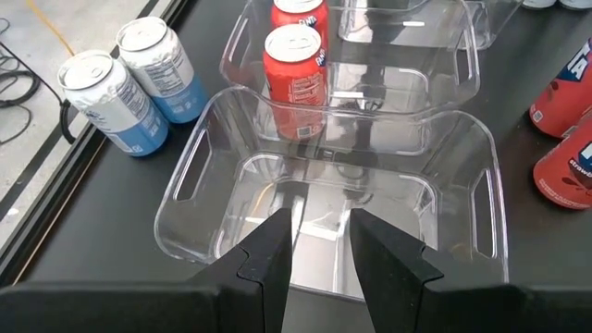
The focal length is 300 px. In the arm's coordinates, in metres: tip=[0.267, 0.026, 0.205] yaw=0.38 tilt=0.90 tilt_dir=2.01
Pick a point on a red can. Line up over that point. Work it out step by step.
Red can: at (560, 107)
Spot straight below the gripper: (324, 303)
Gap right in the picture: about 0.267 m
Gap up in the picture: about 0.189 m
Picture right, in the arm's axes = (cos(yaw), sin(yaw)) = (cos(0.38), sin(0.38)) = (0.929, 0.371)
Picture up, in the arm's axes = (-sin(yaw), cos(yaw)) = (-0.371, 0.929)
Move = gap right * picture right + gap up * picture up = 0.267 * (0.929, 0.371) + 0.189 * (-0.371, 0.929) = (0.178, 0.275) m
New position = tip + move = (0.267, 0.026) + (0.178, 0.275) = (0.445, 0.301) m
Length of the move = sqrt(0.178^2 + 0.275^2) = 0.328 m
Lined up already (within 0.02 m)? 0.328 >= 0.02, so no
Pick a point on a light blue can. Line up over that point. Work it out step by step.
Light blue can: at (153, 54)
Spot straight below the gripper: (324, 303)
Gap right in the picture: about -0.172 m
Gap up in the picture: about 0.226 m
Picture right, in the arm's axes = (cos(yaw), sin(yaw)) = (cos(0.38), sin(0.38)) = (0.929, 0.371)
Picture up, in the arm's axes = (-sin(yaw), cos(yaw)) = (-0.371, 0.929)
Move = gap right * picture right + gap up * picture up = -0.172 * (0.929, 0.371) + 0.226 * (-0.371, 0.929) = (-0.244, 0.146) m
New position = tip + move = (0.267, 0.026) + (-0.244, 0.146) = (0.023, 0.172) m
Length of the move = sqrt((-0.244)^2 + 0.146^2) = 0.284 m
Lined up already (within 0.02 m)? 0.284 >= 0.02, so no
